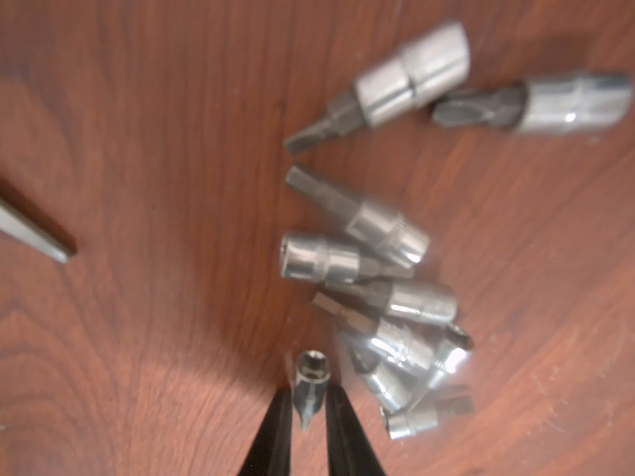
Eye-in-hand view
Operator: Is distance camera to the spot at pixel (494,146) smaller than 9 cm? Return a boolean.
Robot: true
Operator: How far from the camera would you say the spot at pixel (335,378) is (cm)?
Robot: 9.3
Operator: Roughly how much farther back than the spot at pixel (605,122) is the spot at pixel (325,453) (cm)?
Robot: 6.1
